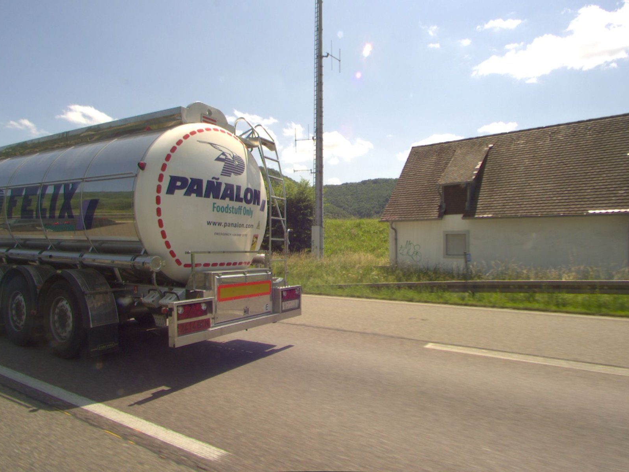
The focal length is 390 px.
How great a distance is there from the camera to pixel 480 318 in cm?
835

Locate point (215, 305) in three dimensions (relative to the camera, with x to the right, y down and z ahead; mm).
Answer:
(-1134, 761, 4434)

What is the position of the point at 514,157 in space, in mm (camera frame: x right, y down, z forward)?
(9292, -3483, 17890)

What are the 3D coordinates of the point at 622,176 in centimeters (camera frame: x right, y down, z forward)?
(1165, -218, 1450)

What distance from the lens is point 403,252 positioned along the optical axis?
19.1 metres

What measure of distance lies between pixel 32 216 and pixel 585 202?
16.9m

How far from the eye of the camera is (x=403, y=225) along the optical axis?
62.9ft

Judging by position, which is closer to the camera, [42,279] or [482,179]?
[42,279]

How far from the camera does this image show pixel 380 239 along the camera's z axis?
3167cm

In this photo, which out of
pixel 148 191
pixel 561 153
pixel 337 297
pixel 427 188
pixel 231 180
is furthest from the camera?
pixel 427 188

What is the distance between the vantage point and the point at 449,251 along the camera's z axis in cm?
1780

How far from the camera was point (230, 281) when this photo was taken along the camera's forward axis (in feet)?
14.8

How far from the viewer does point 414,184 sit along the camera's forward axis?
20086 mm

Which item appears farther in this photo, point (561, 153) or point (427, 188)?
point (427, 188)

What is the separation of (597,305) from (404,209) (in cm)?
1086

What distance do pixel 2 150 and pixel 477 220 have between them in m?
16.3

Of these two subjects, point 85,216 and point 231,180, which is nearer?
point 231,180

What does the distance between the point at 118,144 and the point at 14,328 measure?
3411mm

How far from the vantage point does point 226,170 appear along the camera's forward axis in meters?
4.83

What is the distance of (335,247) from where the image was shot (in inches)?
1269

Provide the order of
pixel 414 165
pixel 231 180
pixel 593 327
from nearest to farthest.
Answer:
1. pixel 231 180
2. pixel 593 327
3. pixel 414 165

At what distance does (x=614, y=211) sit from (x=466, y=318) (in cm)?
946

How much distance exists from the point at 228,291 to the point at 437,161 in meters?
18.2
